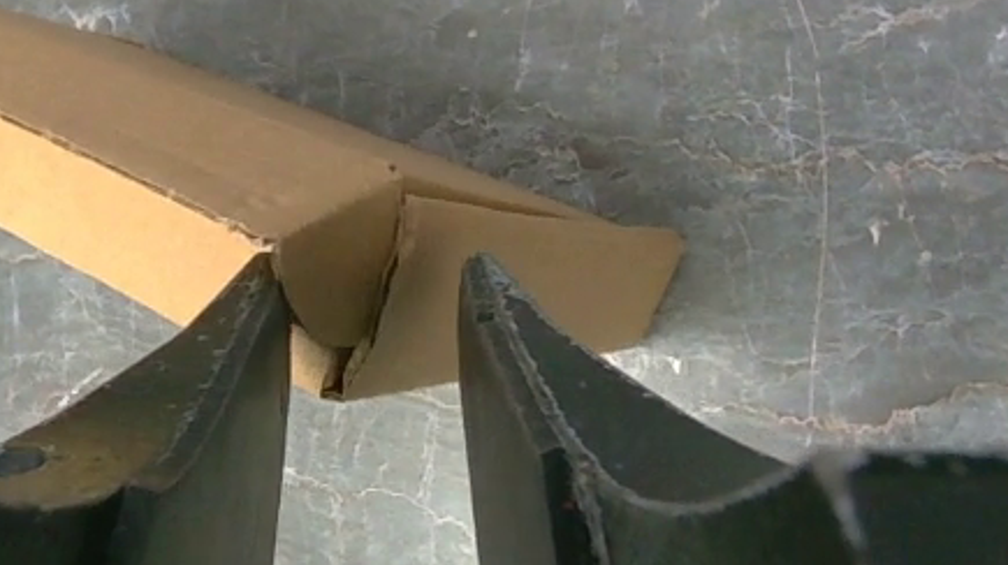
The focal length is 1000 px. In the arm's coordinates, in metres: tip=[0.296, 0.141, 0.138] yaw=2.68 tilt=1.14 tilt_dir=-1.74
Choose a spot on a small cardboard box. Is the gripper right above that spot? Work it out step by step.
Small cardboard box: at (154, 170)
Where the gripper would land: (400, 275)
Gap right in the picture ≈ -0.034 m
Gap up in the picture ≈ 0.017 m
Picture right, in the arm's axes = (cos(yaw), sin(yaw)) = (cos(2.68), sin(2.68)) = (-0.895, 0.445)
Picture up, in the arm's axes = (-sin(yaw), cos(yaw)) = (-0.445, -0.895)
Move = gap right · picture right + gap up · picture up = -0.034 · (-0.895, 0.445) + 0.017 · (-0.445, -0.895) = (0.023, -0.030) m
New position = tip + move = (0.296, 0.141) + (0.023, -0.030) = (0.319, 0.111) m
Length of the move = √(0.023² + (-0.030)²) = 0.038 m
Lined up (within 0.02 m)? 0.038 ≥ 0.02, so no
